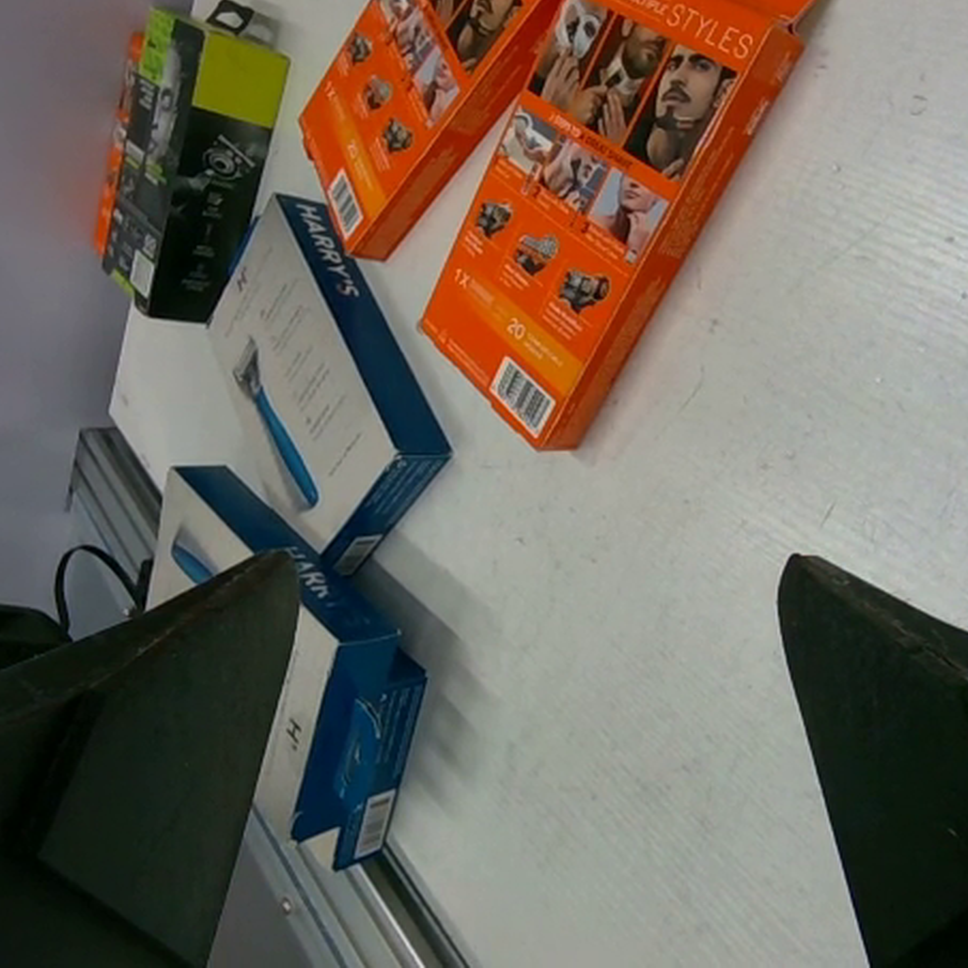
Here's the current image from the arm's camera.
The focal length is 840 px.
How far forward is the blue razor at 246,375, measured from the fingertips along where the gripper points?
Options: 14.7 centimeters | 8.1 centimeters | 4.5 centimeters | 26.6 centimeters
26.6 centimeters
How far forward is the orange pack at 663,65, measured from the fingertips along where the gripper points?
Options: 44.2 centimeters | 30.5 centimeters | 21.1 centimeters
21.1 centimeters
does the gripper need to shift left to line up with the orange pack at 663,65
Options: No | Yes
No
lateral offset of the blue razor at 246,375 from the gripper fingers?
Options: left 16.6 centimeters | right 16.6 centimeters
left 16.6 centimeters
